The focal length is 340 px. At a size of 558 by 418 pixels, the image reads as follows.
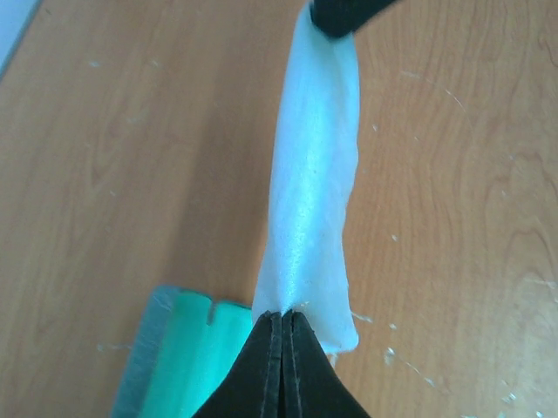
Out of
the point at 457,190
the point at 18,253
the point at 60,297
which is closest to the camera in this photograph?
the point at 457,190

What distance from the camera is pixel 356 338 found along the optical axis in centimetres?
24.0

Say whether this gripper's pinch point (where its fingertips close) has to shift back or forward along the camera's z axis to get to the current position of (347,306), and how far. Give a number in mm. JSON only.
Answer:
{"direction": "forward", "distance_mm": 150}

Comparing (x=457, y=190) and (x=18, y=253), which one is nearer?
(x=457, y=190)

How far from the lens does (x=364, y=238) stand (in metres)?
0.263

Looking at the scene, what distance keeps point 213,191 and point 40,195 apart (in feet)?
0.615

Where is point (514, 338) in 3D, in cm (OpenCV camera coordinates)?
(15.7, 8.4, 22.2)

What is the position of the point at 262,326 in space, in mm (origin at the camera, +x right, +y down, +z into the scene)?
(-3, 28, 82)

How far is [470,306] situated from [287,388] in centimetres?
21.7

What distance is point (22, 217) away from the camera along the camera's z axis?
1.109 feet

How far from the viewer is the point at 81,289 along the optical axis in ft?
0.978

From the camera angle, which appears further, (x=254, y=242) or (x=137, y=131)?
(x=137, y=131)

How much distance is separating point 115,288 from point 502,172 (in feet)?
1.073

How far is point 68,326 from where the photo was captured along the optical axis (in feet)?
0.947

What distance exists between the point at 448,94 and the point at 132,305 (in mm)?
321

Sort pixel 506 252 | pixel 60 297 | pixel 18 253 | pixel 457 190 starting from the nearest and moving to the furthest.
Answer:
pixel 506 252
pixel 457 190
pixel 60 297
pixel 18 253

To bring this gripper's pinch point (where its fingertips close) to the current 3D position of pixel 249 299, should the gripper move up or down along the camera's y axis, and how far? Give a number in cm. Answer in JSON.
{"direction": "down", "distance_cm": 3.5}

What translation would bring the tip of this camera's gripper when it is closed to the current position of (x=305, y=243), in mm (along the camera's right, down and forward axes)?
(8, -24, 11)

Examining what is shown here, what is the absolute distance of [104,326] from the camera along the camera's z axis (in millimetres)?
282

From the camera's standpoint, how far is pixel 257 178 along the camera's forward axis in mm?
298

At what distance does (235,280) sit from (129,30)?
32.6 cm

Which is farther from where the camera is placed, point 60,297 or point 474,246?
point 60,297

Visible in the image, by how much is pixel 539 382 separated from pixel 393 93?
0.774 feet

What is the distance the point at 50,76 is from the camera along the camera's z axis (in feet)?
1.308

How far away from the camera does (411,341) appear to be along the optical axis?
233 mm

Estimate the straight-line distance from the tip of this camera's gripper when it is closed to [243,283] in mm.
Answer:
179

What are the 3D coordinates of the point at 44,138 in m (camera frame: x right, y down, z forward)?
(-0.251, -0.078, 0.367)
